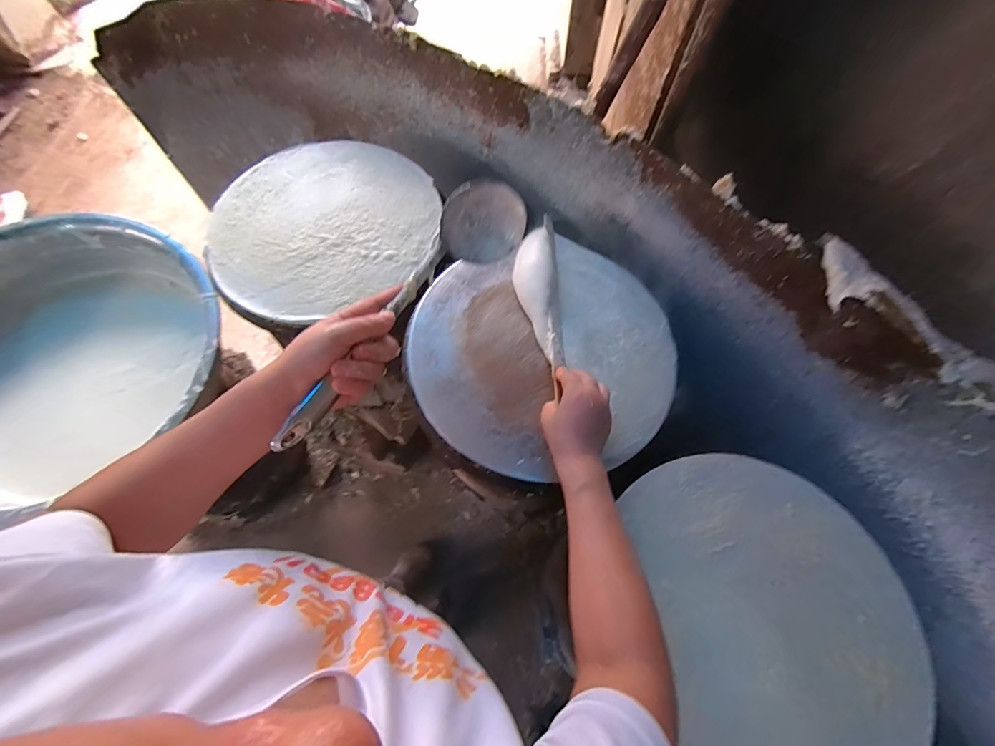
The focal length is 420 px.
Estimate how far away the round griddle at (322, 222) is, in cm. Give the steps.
Endpoints: (205, 234), (438, 234)
Actual span ≈ 38.5 cm
Span in the image = 438 − 205 = 233 px
Distance = focal length × actual span ÷ span in the image = 420 × 38.5 ÷ 233 = 69.4 cm
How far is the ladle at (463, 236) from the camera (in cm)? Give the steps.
Endpoints: (519, 194), (270, 443)
Actual span ≈ 34.2 cm
Span in the image = √((519 − 270)² + (443 − 194)²) = 352 px
Distance = focal length × actual span ÷ span in the image = 420 × 34.2 ÷ 352 = 40.8 cm
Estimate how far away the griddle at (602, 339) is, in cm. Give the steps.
Endpoints: (403, 359), (677, 359)
Actual span ≈ 38.5 cm
Span in the image = 677 − 403 = 274 px
Distance = focal length × actual span ÷ span in the image = 420 × 38.5 ÷ 274 = 59.0 cm
